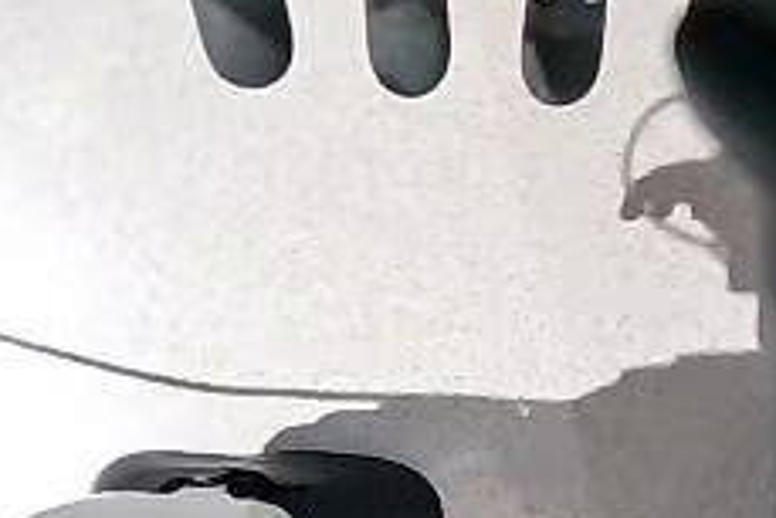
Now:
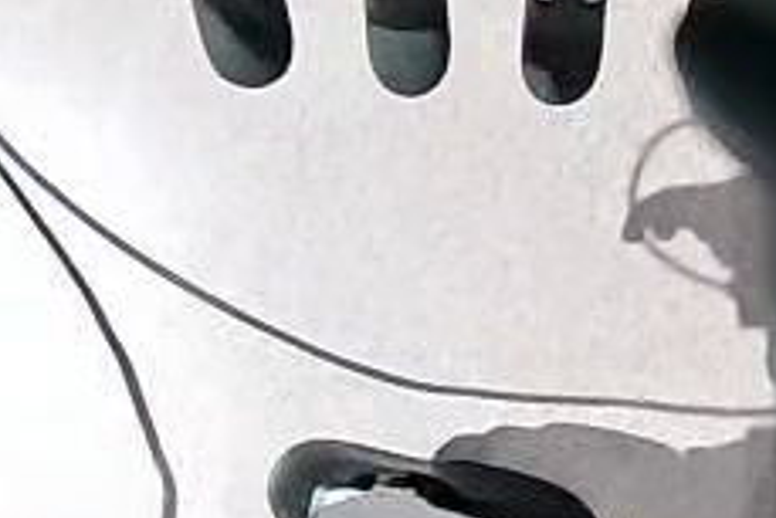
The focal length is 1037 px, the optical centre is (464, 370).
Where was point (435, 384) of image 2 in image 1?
[241, 382]
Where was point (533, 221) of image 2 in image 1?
[311, 204]
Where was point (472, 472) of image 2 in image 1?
[295, 461]
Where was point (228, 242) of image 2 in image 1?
[0, 279]
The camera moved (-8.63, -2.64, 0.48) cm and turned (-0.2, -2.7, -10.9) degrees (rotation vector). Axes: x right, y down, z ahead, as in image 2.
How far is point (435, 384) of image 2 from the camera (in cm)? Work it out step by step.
Same point in image 1: (241, 382)
Lens distortion: small
With the camera's turn undone = (241, 382) rotated by (0.2, 2.7, 10.9) degrees = (293, 341)
Shift in x = 293 - 435 = -142 px
Pixels from centre = 293 - 464 = -171 px
Depth = (focal length * move right - pixels from centre * move ahead) / shift = (1037 * (-8.63) - (-171) * 0.48) / (-142) = (-8949.31 - (-82.08)) / (-142) = -8867.23 / (-142) = 62.4 cm
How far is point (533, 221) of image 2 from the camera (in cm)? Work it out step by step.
Same point in image 1: (311, 204)
Lens distortion: small
With the camera's turn undone = (311, 204) rotated by (0.2, 2.7, 10.9) degrees = (395, 180)
Shift in x = 395 - 533 = -138 px
Pixels from centre = 395 - 464 = -69 px
Depth = (focal length * move right - pixels from centre * move ahead) / shift = (1037 * (-8.63) - (-69) * 0.48) / (-138) = (-8949.31 - (-33.12)) / (-138) = -8916.19 / (-138) = 64.6 cm
